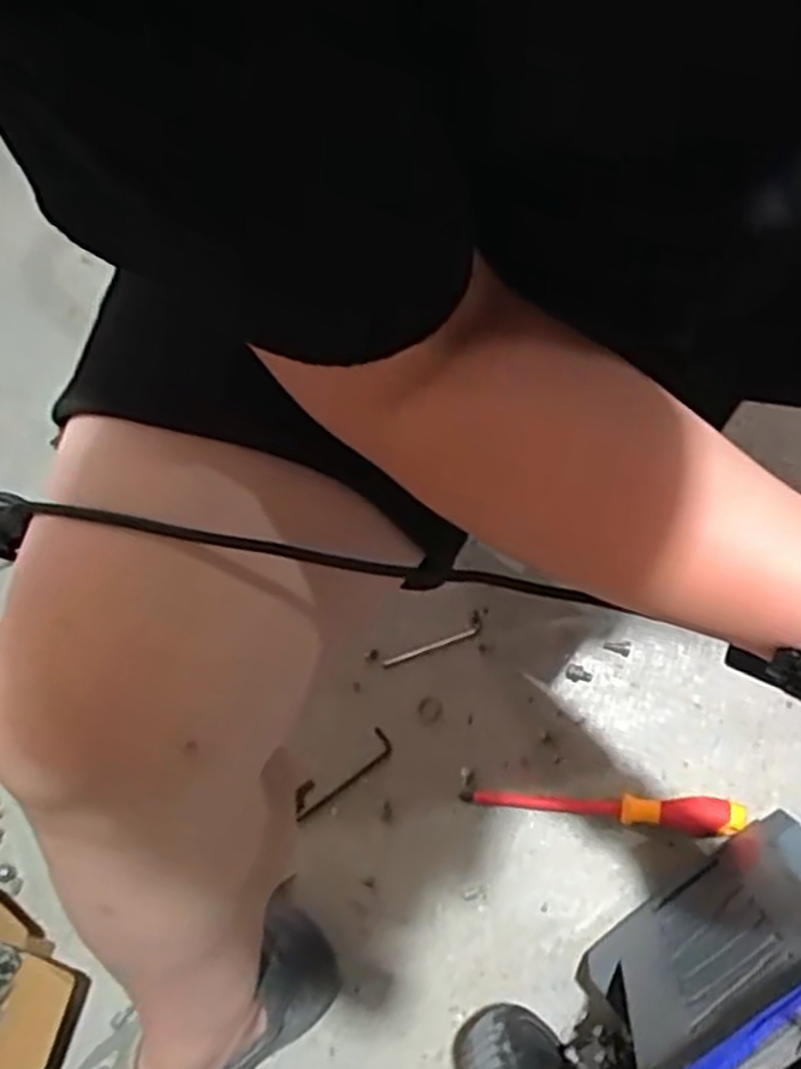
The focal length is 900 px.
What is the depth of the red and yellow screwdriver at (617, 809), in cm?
82.6
